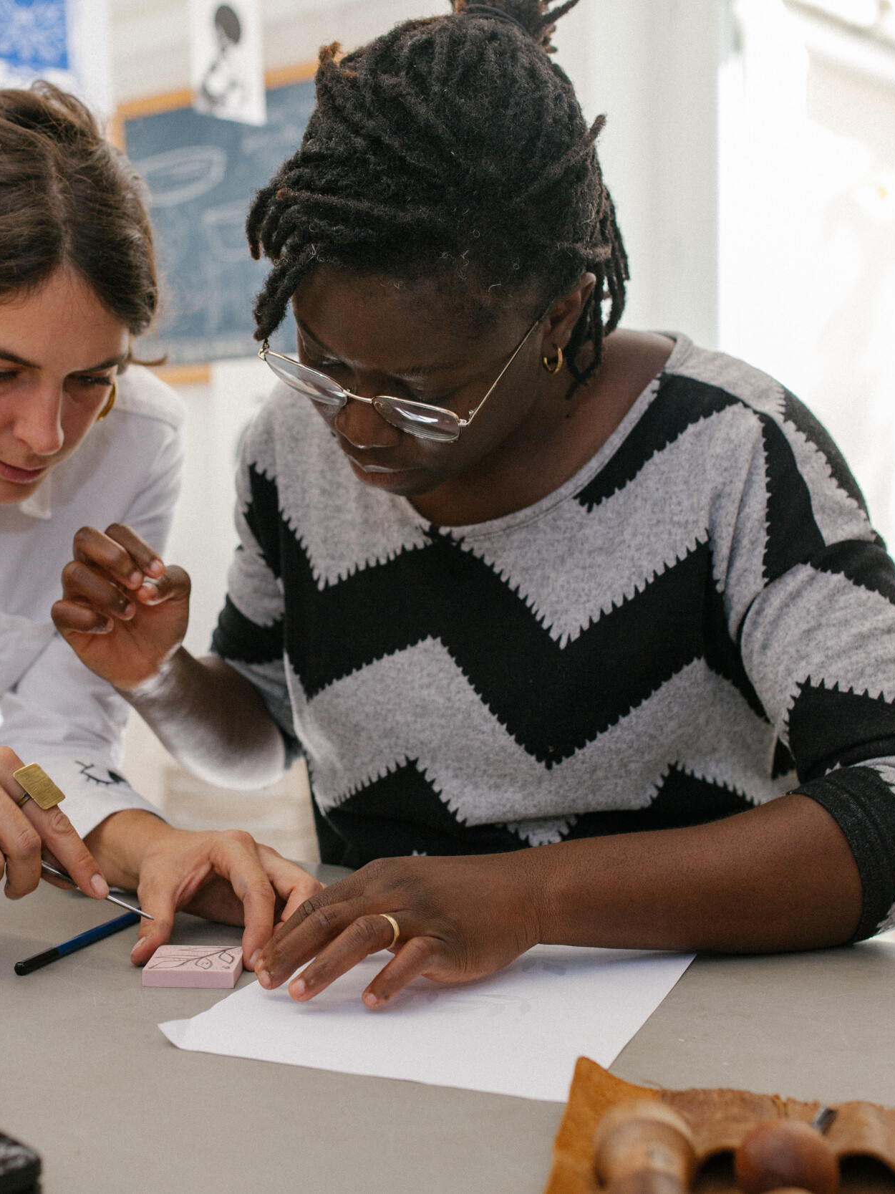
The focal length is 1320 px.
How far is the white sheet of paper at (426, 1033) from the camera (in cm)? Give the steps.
Endpoints: (164, 1023), (622, 1050)
Real size ≈ 29.8 cm
Apparent size = √((622 - 164)² + (1050 - 1023)²) = 459 px
Depth = focal length × real size / apparent size = 1320 × 29.8 / 459 = 85.7 cm
